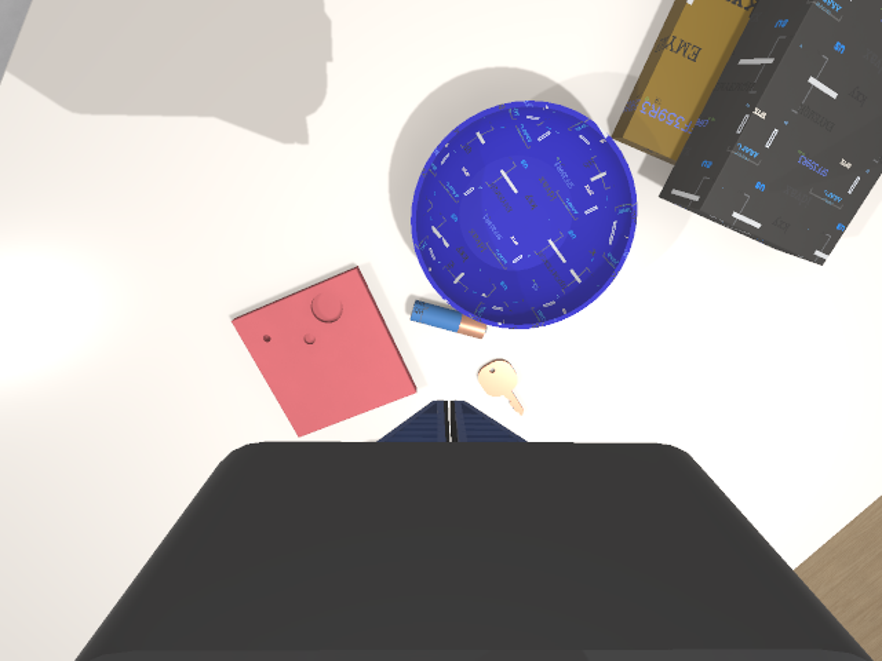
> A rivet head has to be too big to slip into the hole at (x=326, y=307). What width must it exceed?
21 mm
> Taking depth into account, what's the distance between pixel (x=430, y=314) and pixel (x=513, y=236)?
73 mm
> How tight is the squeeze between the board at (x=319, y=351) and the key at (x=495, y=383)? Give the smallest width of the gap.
44 mm
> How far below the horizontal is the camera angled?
71 deg
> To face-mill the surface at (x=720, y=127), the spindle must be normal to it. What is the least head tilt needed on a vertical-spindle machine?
73 deg
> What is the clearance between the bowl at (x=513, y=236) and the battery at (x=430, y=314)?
21 mm
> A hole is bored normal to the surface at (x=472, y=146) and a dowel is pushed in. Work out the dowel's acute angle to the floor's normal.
48 deg
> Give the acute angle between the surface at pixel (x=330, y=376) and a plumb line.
90 deg
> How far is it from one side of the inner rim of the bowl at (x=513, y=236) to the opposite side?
121 mm
